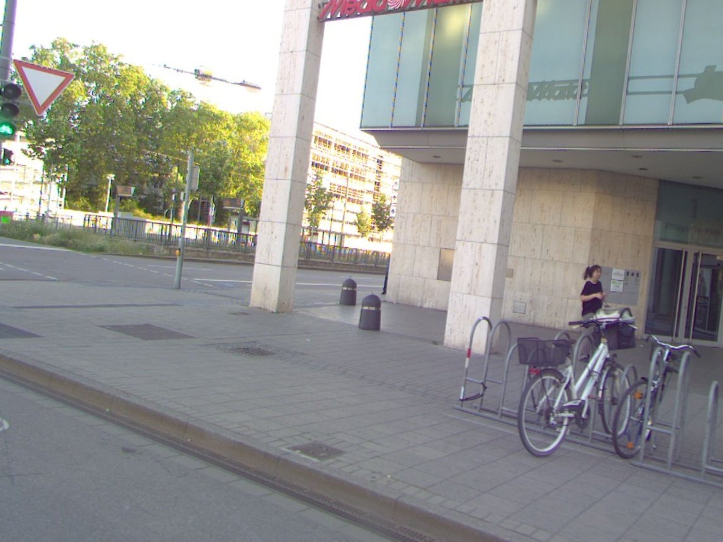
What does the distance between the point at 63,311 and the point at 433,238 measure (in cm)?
1023

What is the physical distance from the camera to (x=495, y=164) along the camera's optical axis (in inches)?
427

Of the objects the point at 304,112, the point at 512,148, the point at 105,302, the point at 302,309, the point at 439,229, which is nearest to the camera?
the point at 512,148

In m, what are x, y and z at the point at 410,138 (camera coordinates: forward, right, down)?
(16.35, 1.30, -3.34)

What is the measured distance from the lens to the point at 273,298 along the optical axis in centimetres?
1401

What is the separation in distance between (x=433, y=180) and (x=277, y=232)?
627 centimetres

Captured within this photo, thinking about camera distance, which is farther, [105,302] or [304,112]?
[304,112]

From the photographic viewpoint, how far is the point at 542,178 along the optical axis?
16.6 metres

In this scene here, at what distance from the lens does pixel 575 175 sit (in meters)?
16.1

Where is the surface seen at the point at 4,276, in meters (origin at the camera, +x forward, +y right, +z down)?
(15.74, -8.31, 0.13)

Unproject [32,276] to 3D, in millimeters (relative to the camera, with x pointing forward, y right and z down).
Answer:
(16444, -8040, 139)

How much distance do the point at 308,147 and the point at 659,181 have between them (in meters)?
9.20

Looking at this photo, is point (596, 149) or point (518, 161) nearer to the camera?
point (518, 161)

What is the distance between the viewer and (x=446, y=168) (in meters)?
18.3

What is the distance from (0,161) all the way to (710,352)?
23645 mm

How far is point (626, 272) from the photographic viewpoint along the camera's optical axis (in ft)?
52.2

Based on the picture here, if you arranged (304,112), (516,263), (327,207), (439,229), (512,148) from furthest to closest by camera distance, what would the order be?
(327,207) > (439,229) > (516,263) > (304,112) > (512,148)

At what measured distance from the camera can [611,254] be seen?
15877mm

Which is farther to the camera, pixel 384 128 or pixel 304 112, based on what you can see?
pixel 384 128

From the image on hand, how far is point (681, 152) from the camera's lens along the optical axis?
40.7 feet

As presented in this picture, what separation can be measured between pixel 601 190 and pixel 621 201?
60 centimetres

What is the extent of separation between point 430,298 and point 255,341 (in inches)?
351

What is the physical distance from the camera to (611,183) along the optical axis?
623 inches
